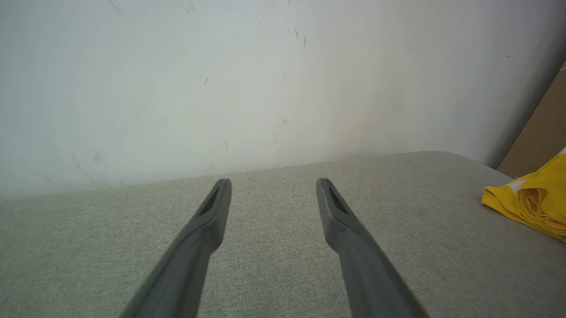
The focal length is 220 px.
How far is the point at (x=152, y=23) from where the picture was taken (inches)?
Answer:
The camera is 12.6 inches from the point at (x=152, y=23).
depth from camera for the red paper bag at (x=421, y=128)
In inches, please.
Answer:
I can't answer that: there isn't a red paper bag in the photo.
Locate the pale wall with one point.
Answer:
(x=220, y=88)
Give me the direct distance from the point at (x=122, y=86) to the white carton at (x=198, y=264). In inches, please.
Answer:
I can't answer that: there isn't a white carton in the photo.
Based on this photo, what's the distance between the point at (x=55, y=84) and the point at (x=141, y=78) (inches)?
Answer:
About 4.8 inches apart.
